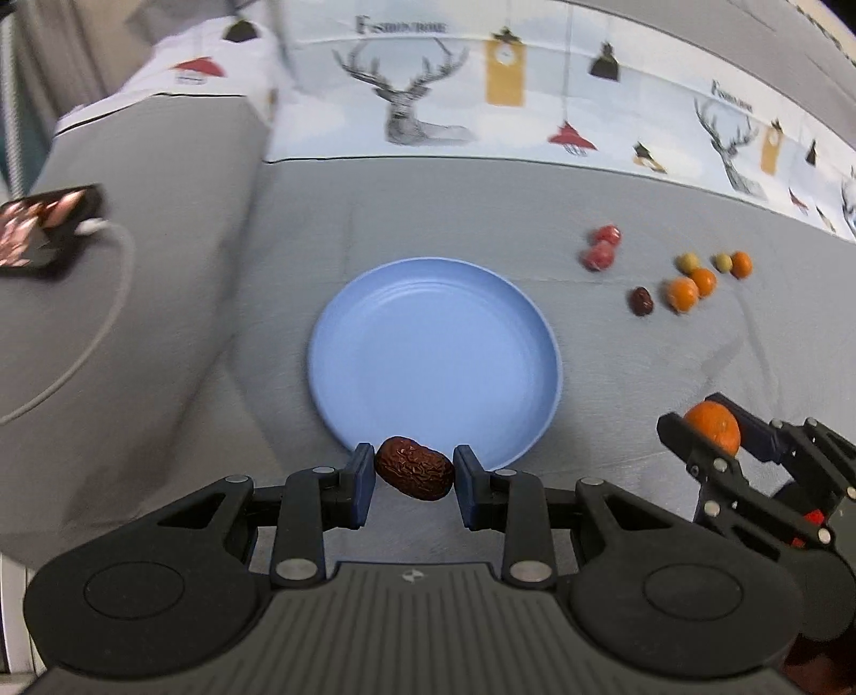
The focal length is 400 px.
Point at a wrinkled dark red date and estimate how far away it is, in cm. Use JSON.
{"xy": [414, 469], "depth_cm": 13.7}
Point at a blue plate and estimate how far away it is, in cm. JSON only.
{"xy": [429, 350], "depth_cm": 32.5}
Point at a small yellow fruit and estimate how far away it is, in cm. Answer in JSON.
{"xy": [723, 261], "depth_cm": 39.5}
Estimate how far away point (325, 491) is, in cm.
10.1
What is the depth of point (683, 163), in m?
0.501
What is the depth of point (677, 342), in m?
0.347
